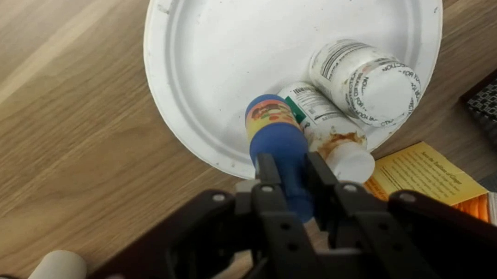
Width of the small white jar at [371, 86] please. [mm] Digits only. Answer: 42
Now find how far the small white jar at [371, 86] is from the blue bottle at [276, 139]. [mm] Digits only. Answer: 66
